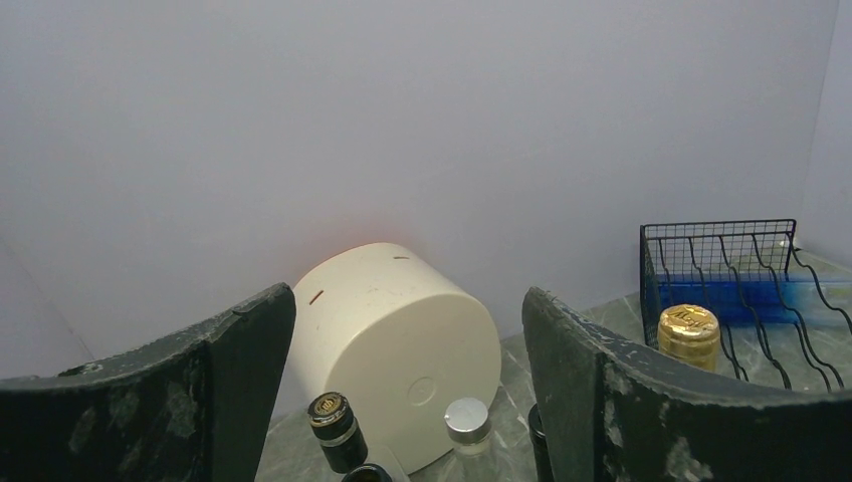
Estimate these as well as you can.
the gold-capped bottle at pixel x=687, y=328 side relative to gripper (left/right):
Right.
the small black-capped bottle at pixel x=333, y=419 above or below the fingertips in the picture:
Below.
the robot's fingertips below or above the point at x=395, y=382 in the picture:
Above.
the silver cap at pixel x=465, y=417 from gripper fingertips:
8.0 inches.
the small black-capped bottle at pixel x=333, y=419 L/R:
Left.
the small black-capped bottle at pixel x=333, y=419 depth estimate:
11.2 inches.
